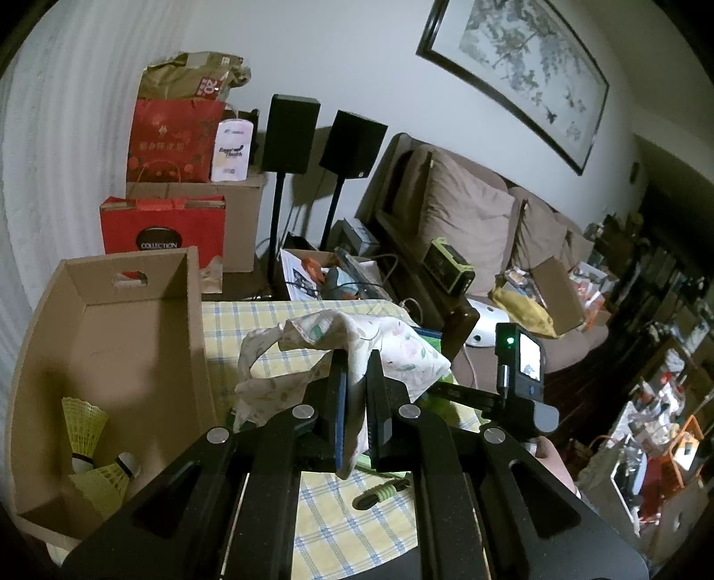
Which is nearest the camera out of the spot at <485, 241> and the spot at <377, 425>?
The spot at <377, 425>.
Which is nearest the camera out of the spot at <538, 237> and the spot at <465, 453>?
The spot at <465, 453>.
Which is nearest the camera out of the spot at <451, 459> and the spot at <173, 122>?
The spot at <451, 459>.
what is distance of the spot at <366, 230> to the camera
111.2 cm.
need distance the spot at <485, 241> to the spot at <377, 425>
115.1 cm.
